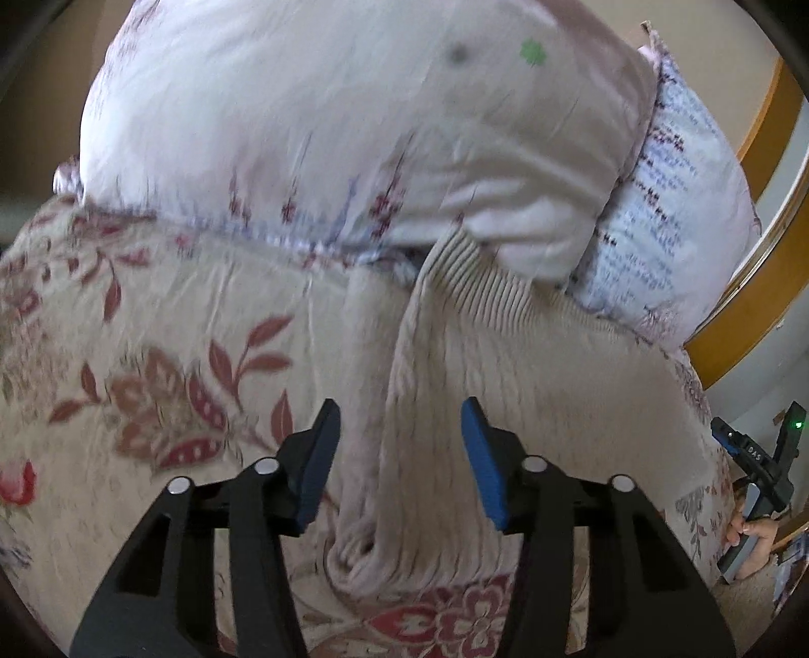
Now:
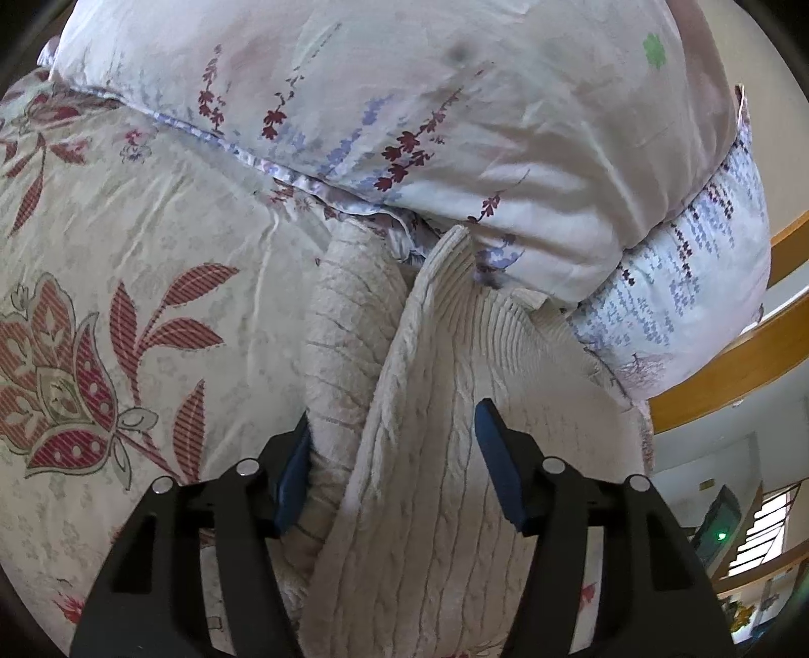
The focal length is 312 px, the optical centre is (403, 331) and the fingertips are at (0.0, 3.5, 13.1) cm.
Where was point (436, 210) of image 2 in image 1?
[420, 241]
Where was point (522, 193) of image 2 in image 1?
[479, 206]
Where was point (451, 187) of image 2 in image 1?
[424, 221]
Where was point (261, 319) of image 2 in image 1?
[317, 344]
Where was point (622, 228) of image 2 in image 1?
[580, 201]
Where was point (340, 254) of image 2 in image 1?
[354, 293]
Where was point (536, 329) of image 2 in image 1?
[537, 311]
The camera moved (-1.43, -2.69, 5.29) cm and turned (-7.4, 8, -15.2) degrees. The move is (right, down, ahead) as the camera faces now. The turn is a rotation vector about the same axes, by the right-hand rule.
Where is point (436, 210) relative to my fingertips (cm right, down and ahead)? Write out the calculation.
Match in image 1: (420, 241)
Lens distortion: small
Without the rotation = (420, 241) rotated by (7.4, -8, 15.2) degrees = (406, 198)
Shift in x = 406 - 436 = -30 px
Pixels from centre = 406 - 403 = 3 px
Depth = (focal length * move right - pixels from centre * move ahead) / shift = (312 * (-1.43) - 3 * 5.29) / (-30) = (-446.16 - 15.87) / (-30) = -462.03 / (-30) = 15.4 cm
Right of the camera ≈ 1.7 cm
Down from the camera ≈ -6.3 cm
Offset = (right, down, depth) - fingertips = (1.7, -6.3, 15.4) - (0.0, 3.5, 13.1) = (1.7, -9.8, 2.3) cm
Between the fingers? no
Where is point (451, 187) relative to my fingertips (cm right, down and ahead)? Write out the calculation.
Match in image 1: (424, 221)
Lens distortion: small
Without the rotation = (424, 221) rotated by (7.4, -8, 15.2) degrees = (416, 179)
Shift in x = 416 - 451 = -35 px
Pixels from centre = 416 - 403 = 13 px
Depth = (focal length * move right - pixels from centre * move ahead) / shift = (312 * (-1.43) - 13 * 5.29) / (-35) = (-446.16 - 68.77) / (-35) = -514.93 / (-35) = 14.7 cm
Right of the camera ≈ 2.5 cm
Down from the camera ≈ -7.4 cm
Offset = (right, down, depth) - fingertips = (2.5, -7.4, 14.7) - (0.0, 3.5, 13.1) = (2.5, -10.9, 1.6) cm
Between the fingers? no
